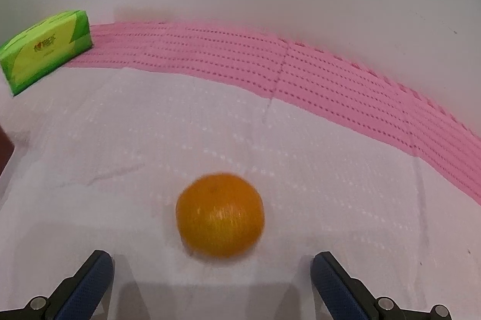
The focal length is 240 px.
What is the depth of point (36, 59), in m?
0.204
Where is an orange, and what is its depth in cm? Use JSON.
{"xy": [220, 210], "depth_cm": 9.3}
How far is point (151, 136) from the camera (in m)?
0.157
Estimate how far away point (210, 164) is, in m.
0.144
